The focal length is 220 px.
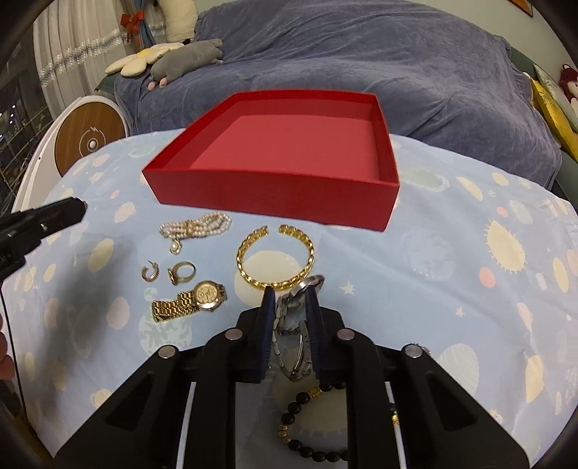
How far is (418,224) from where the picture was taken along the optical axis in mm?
178

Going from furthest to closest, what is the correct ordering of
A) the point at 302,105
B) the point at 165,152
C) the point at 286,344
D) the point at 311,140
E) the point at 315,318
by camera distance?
1. the point at 302,105
2. the point at 311,140
3. the point at 165,152
4. the point at 286,344
5. the point at 315,318

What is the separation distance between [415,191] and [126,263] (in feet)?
0.996

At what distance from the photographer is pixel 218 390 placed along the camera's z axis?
0.048m

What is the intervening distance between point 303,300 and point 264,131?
26.6 cm

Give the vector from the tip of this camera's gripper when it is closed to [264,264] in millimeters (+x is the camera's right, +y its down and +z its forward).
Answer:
(-20, -13, 40)

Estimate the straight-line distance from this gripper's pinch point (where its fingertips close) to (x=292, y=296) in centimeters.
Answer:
1.7

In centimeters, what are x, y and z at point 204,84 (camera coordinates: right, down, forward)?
(-35.1, -62.3, 72.1)

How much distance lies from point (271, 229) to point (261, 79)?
744 millimetres

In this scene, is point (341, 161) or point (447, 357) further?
point (341, 161)

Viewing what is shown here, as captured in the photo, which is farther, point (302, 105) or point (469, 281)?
point (302, 105)

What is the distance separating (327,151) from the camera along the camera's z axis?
0.854 ft

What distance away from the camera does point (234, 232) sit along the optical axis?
19.1 cm

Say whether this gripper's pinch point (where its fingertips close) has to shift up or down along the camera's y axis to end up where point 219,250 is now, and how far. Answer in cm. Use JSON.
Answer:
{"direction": "up", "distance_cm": 2.3}

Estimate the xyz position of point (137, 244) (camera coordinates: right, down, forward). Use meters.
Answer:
(-0.155, 0.011, 0.190)

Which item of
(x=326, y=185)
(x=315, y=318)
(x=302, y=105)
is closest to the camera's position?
(x=315, y=318)

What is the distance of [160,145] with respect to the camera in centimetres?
33.3

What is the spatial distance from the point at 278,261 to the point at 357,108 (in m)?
0.284

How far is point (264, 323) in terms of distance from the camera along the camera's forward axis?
0.085m

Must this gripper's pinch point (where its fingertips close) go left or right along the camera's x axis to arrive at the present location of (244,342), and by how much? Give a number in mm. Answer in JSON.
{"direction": "left", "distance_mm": 18}

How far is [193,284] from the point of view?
0.529 ft

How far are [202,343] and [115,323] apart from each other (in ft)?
0.301

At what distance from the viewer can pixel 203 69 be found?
830 millimetres

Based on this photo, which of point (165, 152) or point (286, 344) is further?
point (165, 152)

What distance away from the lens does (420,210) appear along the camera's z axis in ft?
0.614

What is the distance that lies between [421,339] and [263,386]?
0.355 feet

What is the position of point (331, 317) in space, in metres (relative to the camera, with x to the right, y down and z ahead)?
(0.018, 0.036, 0.090)
